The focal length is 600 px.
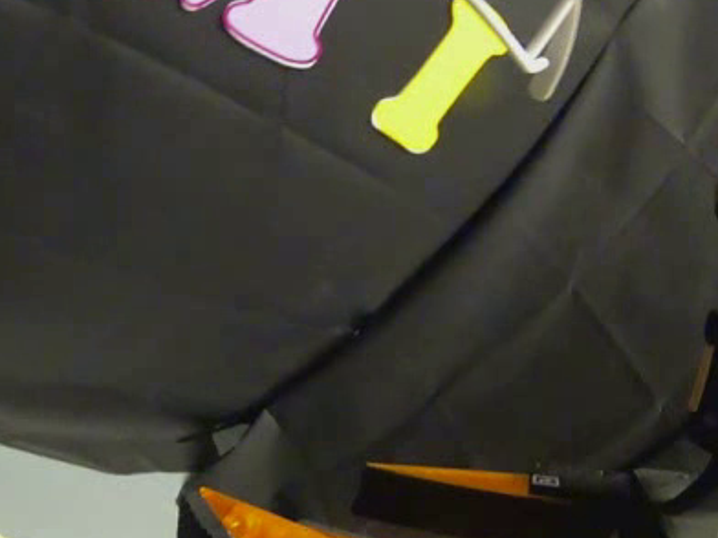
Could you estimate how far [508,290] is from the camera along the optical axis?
112.8 cm

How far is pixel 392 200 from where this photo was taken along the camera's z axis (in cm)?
94.4

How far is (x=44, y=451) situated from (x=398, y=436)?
689mm

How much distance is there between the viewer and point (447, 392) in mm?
1134

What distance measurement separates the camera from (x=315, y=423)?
1194 millimetres

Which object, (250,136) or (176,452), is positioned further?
(176,452)

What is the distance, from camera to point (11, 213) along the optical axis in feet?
2.108

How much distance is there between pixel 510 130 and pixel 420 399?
57.3 centimetres

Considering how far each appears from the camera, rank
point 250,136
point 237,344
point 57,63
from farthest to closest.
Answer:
point 237,344 → point 250,136 → point 57,63

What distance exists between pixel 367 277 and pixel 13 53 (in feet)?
2.293

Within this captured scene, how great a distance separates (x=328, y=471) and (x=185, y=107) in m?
0.848

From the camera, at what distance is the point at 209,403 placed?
109.3cm

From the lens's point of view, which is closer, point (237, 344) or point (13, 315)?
point (13, 315)

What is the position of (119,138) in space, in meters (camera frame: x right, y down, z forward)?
(-0.282, -0.183, 0.650)

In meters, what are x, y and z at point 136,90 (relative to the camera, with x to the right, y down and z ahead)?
(-0.248, -0.240, 0.622)

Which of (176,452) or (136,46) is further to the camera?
(176,452)

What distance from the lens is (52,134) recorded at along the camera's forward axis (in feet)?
1.976

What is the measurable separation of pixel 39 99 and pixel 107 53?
10.2 cm

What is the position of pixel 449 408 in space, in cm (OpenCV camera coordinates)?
(19.9, 29.5, 112.4)

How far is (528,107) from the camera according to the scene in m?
0.981

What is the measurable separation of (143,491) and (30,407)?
1.058 ft

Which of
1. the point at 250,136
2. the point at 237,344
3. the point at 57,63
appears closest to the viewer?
the point at 57,63

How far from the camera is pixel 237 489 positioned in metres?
1.126
